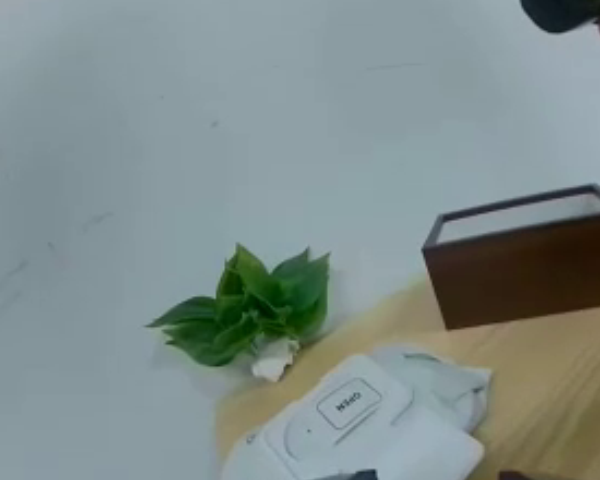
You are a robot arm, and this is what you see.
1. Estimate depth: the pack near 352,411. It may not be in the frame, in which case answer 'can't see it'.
It's about 198 mm away.
